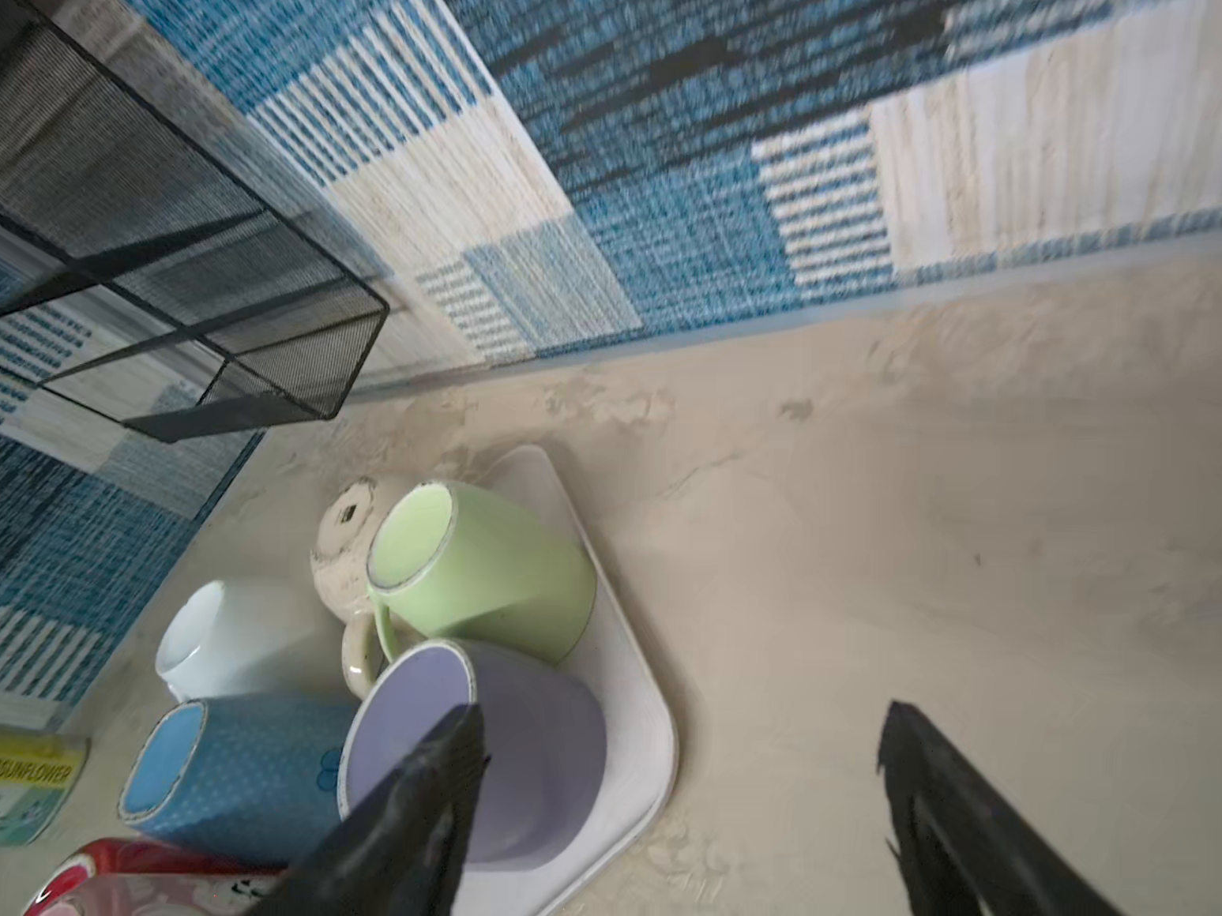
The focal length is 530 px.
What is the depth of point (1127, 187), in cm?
29.7
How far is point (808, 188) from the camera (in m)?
0.345
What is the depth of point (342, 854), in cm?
6.5
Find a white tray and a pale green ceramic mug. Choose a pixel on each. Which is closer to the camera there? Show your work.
White tray: at (606, 661), depth ≈ 30.6 cm
Pale green ceramic mug: at (474, 572), depth ≈ 26.2 cm
Comparison: 26.2 < 30.6
Closer: pale green ceramic mug
